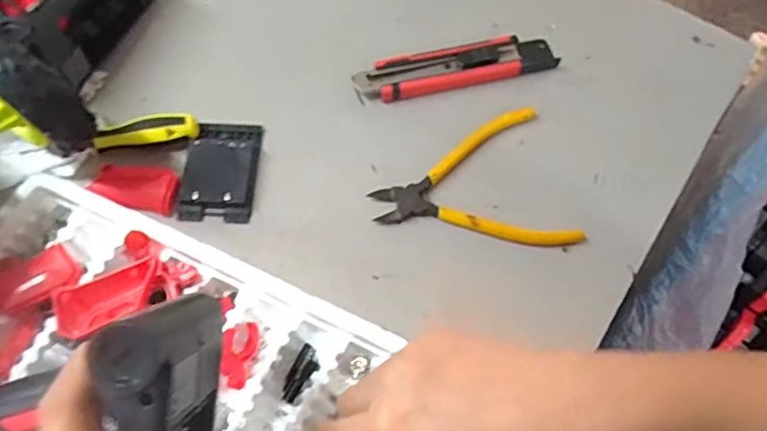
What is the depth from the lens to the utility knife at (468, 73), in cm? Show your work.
Edge pixels: (353, 87), (550, 48)
True span parallel to the image plane ~ 16.4 cm
Span in pixels = sqrt((550 - 353)**2 + (87 - 48)**2) = 201 px
Focal length ~ 590 px
Distance = focal length * true span / span in pixels = 590 * 16.4 / 201 = 48.1 cm
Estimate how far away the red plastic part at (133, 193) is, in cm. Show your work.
Edge pixels: (86, 187), (174, 207)
True span parallel to the image plane ~ 6.6 cm
Span in pixels = sqrt((174 - 86)**2 + (207 - 187)**2) = 90 px
Distance = focal length * true span / span in pixels = 590 * 6.6 / 90 = 43.3 cm
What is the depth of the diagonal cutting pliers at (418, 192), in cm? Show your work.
Edge pixels: (367, 194), (586, 238)
True span parallel to the image plane ~ 16.7 cm
Span in pixels = sqrt((586 - 367)**2 + (238 - 194)**2) = 223 px
Distance = focal length * true span / span in pixels = 590 * 16.7 / 223 = 44.2 cm
